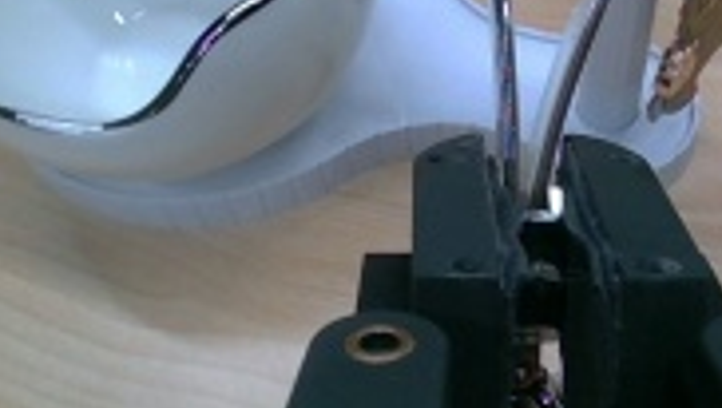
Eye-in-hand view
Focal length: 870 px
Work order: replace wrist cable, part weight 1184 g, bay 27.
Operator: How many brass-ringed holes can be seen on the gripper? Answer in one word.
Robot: One
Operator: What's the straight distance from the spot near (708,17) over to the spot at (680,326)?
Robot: Approximately 17.1 cm.
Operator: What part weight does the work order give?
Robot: The work order gives a part weight of 1184 g.
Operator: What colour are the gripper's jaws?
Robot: The gripper's jaws are black.
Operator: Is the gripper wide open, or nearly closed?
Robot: Nearly closed
